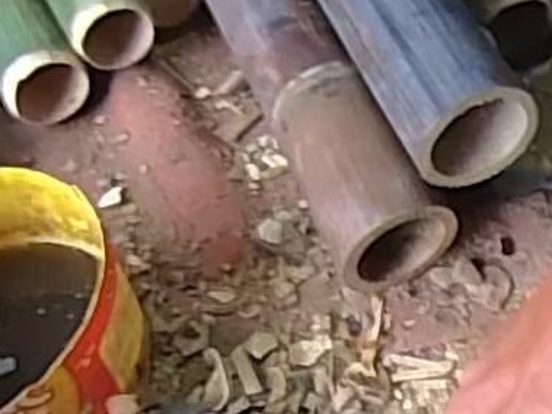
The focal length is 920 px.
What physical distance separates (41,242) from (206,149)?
0.423ft

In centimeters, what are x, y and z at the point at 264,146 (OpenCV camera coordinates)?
(-0.8, -4.2, 64.1)

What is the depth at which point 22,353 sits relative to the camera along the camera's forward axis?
533 mm

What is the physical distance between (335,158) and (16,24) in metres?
0.28

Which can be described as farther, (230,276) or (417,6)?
(230,276)

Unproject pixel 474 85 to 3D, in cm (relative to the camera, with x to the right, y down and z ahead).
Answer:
(10.6, -6.5, 48.2)

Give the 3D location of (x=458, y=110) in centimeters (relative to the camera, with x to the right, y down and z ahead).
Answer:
(9.7, -5.2, 48.2)

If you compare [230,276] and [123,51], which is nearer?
[230,276]

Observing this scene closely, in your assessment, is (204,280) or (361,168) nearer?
(361,168)

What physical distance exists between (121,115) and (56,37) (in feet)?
0.23

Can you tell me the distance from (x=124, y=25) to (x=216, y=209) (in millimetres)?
152

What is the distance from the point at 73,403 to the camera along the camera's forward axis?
471 mm

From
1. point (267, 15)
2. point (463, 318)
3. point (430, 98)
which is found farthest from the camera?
point (267, 15)

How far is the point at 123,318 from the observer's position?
496 mm

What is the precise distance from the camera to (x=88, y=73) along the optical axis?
2.168ft

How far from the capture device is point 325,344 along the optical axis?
21.32 inches

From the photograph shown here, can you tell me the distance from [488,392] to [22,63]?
0.45m

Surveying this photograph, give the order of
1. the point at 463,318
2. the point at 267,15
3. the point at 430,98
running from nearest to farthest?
the point at 430,98
the point at 463,318
the point at 267,15

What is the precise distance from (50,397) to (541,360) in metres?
0.26

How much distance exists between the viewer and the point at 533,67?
0.66 meters

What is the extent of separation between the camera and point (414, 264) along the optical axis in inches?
21.91

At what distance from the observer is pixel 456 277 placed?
557 mm

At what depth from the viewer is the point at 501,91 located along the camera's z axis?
0.48 m
